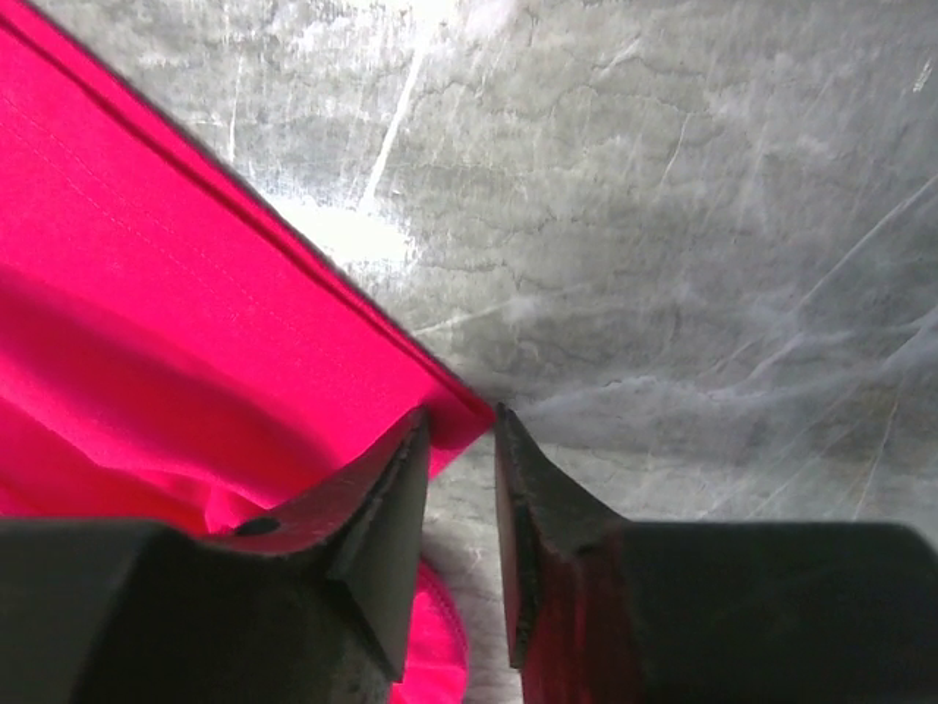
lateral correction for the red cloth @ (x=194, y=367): Left
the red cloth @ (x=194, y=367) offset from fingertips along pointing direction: 0.014 m
